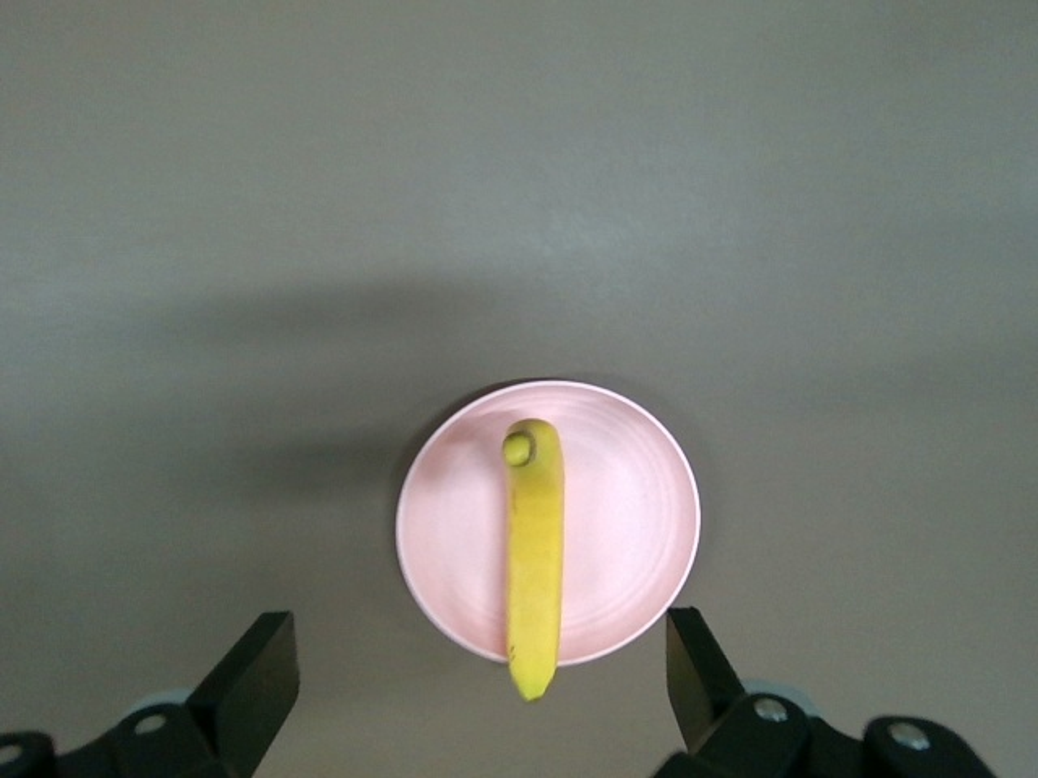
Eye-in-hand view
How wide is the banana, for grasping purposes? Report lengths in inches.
1.2 inches.
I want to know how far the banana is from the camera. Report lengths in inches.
14.4 inches.
